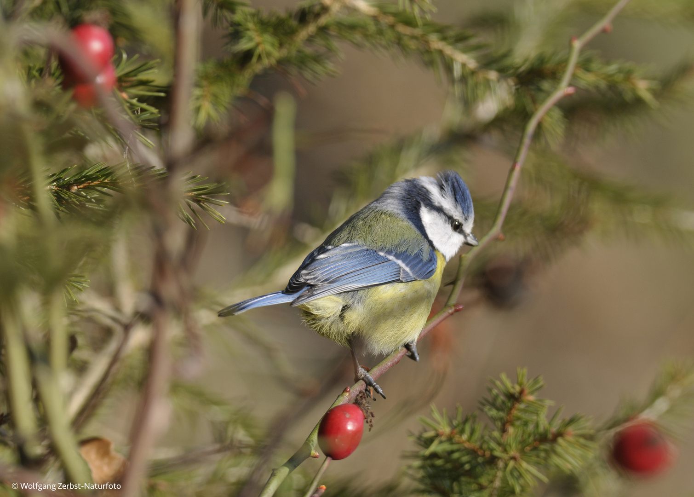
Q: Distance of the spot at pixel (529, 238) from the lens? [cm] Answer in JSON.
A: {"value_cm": 23.3}
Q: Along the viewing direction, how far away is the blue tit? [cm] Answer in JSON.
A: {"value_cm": 23.9}
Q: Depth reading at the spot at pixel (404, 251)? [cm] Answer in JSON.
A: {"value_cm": 24.8}
